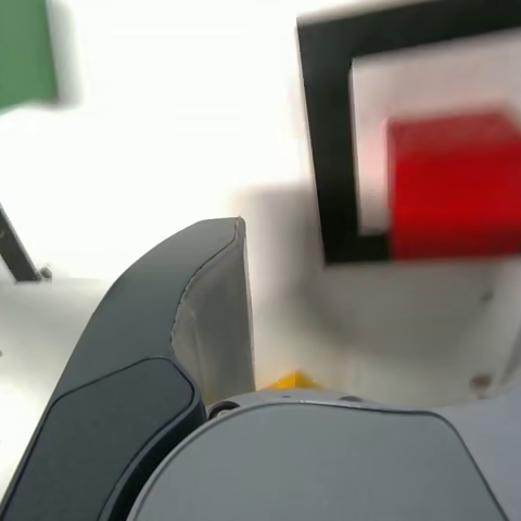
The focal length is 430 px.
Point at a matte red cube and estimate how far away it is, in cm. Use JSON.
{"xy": [461, 170], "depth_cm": 13.0}
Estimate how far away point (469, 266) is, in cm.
18.8
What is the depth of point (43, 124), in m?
0.197
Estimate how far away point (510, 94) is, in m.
0.149
